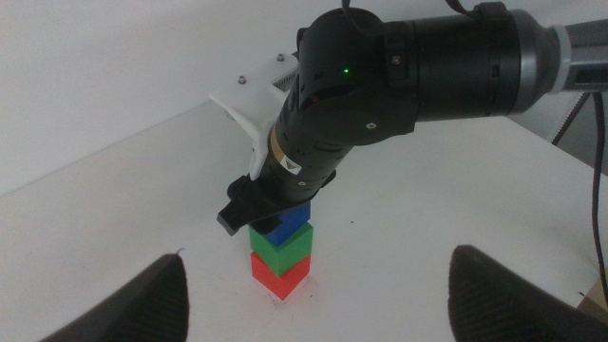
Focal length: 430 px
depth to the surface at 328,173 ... 30.9 cm
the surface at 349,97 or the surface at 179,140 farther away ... the surface at 179,140
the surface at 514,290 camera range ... 8.9 cm
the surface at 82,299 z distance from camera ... 50.3 cm
